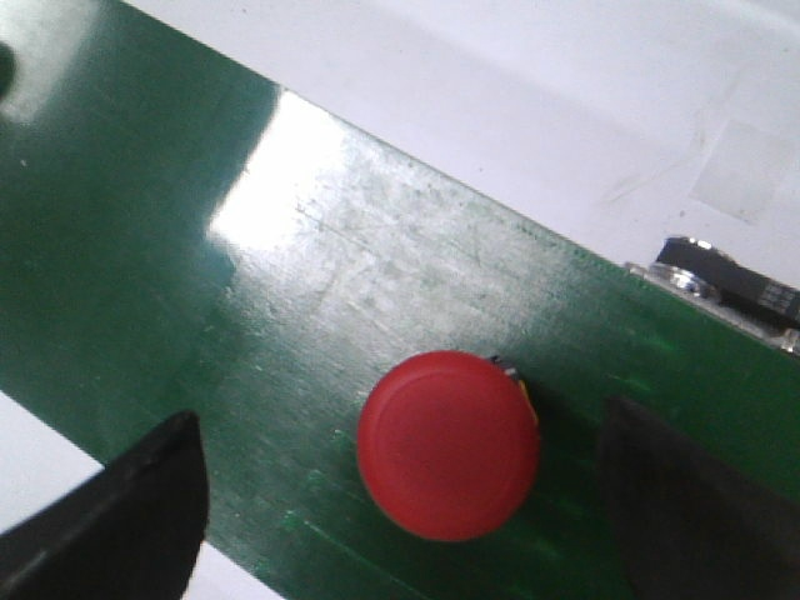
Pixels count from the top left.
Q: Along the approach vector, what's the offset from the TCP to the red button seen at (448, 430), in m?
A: To be level with the red button seen at (448, 430), the gripper must still advance 0.014 m.
